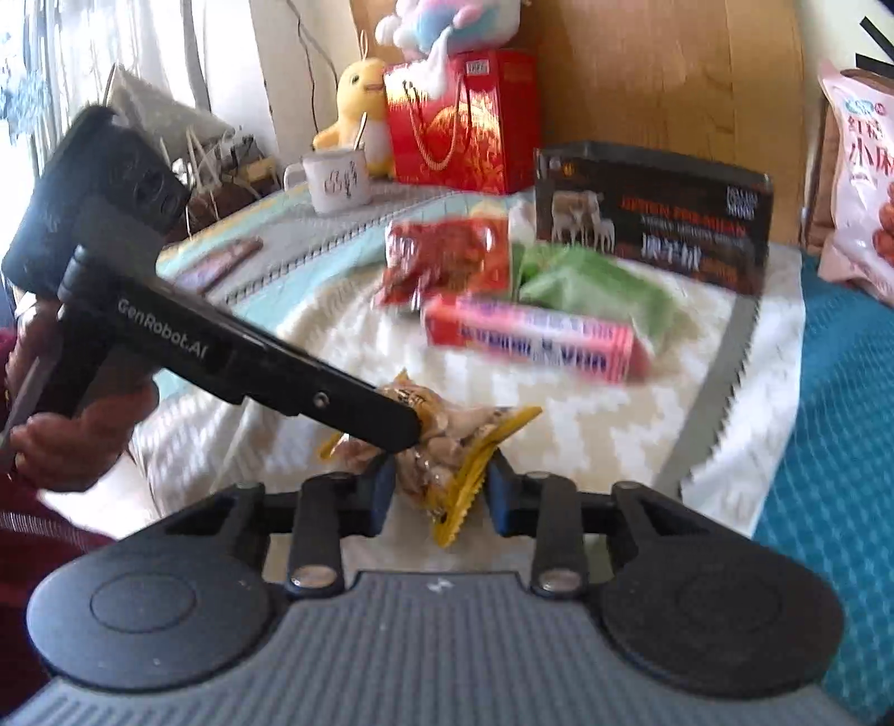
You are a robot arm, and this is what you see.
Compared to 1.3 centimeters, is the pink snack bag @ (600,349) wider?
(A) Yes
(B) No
(A) Yes
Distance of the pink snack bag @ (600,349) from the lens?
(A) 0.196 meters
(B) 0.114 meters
(A) 0.196 meters
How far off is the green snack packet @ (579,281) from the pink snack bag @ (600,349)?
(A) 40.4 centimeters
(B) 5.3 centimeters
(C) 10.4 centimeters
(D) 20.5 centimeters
(B) 5.3 centimeters
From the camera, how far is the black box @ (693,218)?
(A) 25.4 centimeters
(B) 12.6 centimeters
(A) 25.4 centimeters
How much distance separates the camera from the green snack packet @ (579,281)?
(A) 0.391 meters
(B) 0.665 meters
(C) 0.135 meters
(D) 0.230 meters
(D) 0.230 meters
